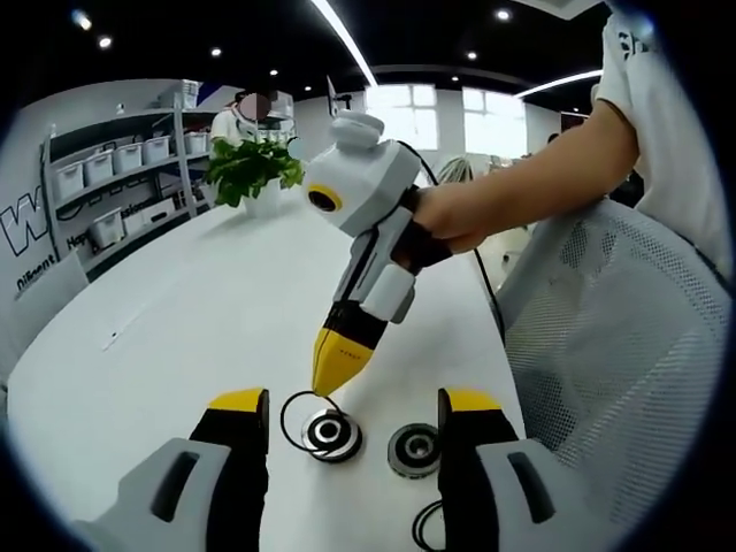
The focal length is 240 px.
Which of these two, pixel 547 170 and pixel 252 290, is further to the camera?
pixel 252 290

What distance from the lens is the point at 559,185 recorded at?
158 mm

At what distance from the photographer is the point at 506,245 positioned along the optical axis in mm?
2374

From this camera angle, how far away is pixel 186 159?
1.744 meters

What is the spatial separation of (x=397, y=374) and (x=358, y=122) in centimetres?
21.0

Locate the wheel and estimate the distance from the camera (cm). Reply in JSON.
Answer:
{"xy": [329, 437], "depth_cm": 14.3}

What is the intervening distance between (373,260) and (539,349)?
0.198m

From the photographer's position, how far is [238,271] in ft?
1.380

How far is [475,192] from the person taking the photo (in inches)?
6.63

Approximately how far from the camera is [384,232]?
0.155m

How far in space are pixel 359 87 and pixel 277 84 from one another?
6.353 feet

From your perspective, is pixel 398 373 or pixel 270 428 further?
pixel 398 373

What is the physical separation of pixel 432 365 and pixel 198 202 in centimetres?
271.1

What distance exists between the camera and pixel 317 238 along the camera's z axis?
535 mm

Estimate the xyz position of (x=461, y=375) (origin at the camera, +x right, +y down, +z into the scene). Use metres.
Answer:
(0.093, 0.089, 0.204)

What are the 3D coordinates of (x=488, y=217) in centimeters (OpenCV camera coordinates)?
(10.1, -5.1, 17.4)

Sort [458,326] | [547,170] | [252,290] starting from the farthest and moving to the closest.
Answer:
[252,290], [458,326], [547,170]

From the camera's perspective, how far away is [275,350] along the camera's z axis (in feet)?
0.807
